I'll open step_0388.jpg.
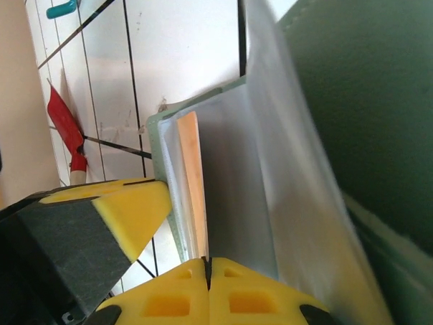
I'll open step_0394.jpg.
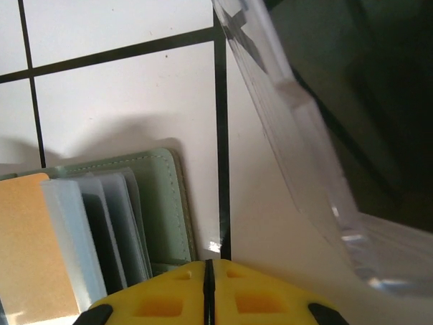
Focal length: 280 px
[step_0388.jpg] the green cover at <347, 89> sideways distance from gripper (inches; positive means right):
+1.4
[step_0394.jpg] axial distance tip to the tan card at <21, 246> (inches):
1.1
